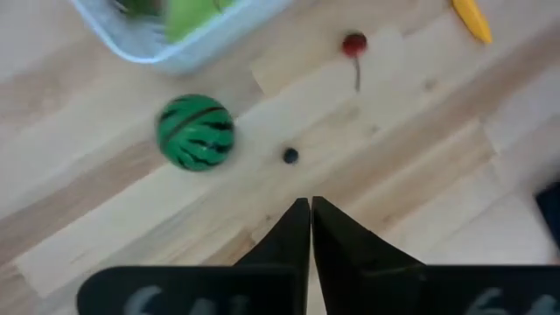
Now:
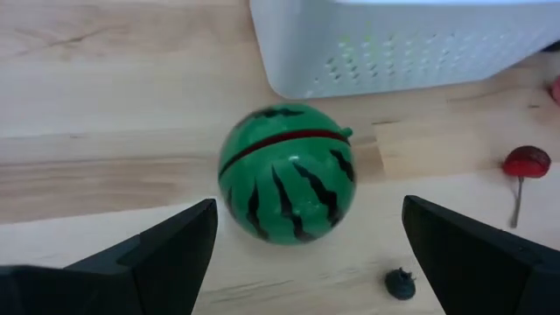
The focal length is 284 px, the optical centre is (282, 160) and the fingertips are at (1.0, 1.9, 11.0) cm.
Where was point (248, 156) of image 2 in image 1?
[168, 141]
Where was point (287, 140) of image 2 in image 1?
[179, 128]
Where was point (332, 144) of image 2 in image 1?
[203, 118]
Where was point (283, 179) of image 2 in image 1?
[186, 148]
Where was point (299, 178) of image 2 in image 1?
[192, 144]
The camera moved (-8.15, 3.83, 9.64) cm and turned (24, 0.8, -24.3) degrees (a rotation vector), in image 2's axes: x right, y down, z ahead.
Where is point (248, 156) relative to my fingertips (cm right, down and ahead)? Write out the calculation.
Same point in image 1: (168, 141)
Lens distortion: small
With the camera's turn undone = (168, 141) rotated by (-24, -0.8, 24.3) degrees = (154, 211)
Shift in x = 154 − 248 = -94 px
Pixels from centre = 154 − 282 = -128 px
Depth = (focal length × move right − pixels from centre × move ahead) ÷ shift = (284 × (-8.15) − (-128) × 9.64) ÷ (-94) = (-2314.6 − (-1233.92)) ÷ (-94) = -1080.68 ÷ (-94) = 11.5 cm
Right of the camera = (x − centre x) × depth ÷ focal length = (248 − 282) × 11.5 ÷ 284 = -1.4 cm
Down from the camera = (y − centre y) × depth ÷ focal length = (156 − 160) × 11.5 ÷ 284 = -0.2 cm
Offset = (right, down, depth) − fingertips = (-1.4, -0.2, 11.5) − (1.0, 1.9, 11.0) = (-2.4, -2.1, 0.5) cm
If I closed now, would that point be between the fingertips? maybe
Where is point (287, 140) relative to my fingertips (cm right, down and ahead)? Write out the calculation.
Same point in image 1: (179, 128)
Lens distortion: small
With the camera's turn undone = (179, 128) rotated by (-24, -0.8, 24.3) degrees = (171, 204)
Shift in x = 171 − 287 = -116 px
Pixels from centre = 171 − 282 = -111 px
Depth = (focal length × move right − pixels from centre × move ahead) ÷ shift = (284 × (-8.15) − (-111) × 9.64) ÷ (-116) = (-2314.6 − (-1070.04)) ÷ (-116) = -1244.56 ÷ (-116) = 10.7 cm
Right of the camera = (x − centre x) × depth ÷ focal length = (287 − 282) × 10.7 ÷ 284 = 0.2 cm
Down from the camera = (y − centre y) × depth ÷ focal length = (140 − 160) × 10.7 ÷ 284 = -0.8 cm
Offset = (right, down, depth) − fingertips = (0.2, -0.8, 10.7) − (1.0, 1.9, 11.0) = (-0.8, -2.7, -0.3) cm
If I closed now, would that point be between the fingertips? no
